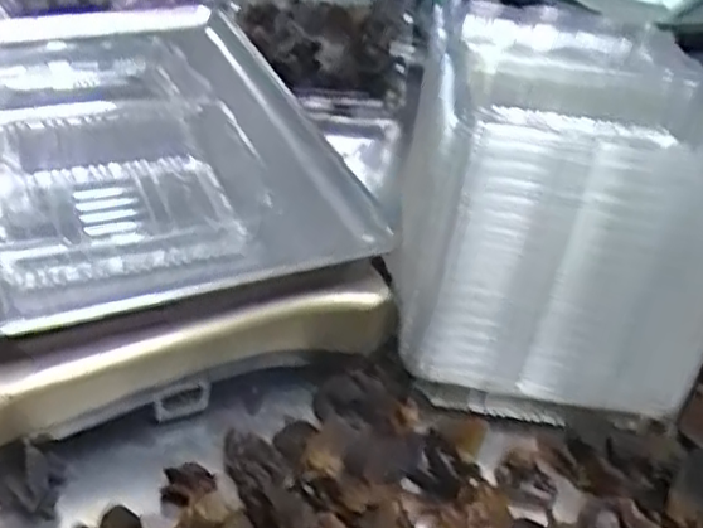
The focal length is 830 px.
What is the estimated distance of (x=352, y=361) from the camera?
54.9 cm

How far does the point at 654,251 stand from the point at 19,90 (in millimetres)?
470

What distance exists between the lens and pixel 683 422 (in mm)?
563

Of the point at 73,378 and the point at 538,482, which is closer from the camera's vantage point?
the point at 73,378

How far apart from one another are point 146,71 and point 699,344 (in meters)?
0.443

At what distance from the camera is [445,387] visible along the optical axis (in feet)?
1.778

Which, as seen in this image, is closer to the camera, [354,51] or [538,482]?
[538,482]

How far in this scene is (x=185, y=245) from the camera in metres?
0.484

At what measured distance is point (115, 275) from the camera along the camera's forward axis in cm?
45.8

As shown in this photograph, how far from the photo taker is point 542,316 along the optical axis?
1.669ft

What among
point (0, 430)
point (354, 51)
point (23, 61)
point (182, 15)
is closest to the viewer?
point (0, 430)

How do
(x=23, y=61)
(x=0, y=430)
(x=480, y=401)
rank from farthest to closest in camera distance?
(x=23, y=61), (x=480, y=401), (x=0, y=430)

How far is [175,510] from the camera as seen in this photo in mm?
475

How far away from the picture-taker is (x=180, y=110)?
608 millimetres

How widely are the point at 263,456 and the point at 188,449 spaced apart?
4.9 centimetres

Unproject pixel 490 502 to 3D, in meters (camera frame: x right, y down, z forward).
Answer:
(0.084, 0.144, 0.507)

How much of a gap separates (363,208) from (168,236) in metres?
0.124

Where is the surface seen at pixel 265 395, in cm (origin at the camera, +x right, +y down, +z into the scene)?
(-5.7, 8.7, 54.7)

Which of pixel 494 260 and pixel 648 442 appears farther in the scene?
pixel 648 442

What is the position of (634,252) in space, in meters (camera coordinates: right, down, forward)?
(0.158, -0.006, 0.469)

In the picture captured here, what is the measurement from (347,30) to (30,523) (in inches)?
23.45

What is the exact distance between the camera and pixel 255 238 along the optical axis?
50.4 centimetres

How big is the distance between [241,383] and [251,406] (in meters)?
0.017
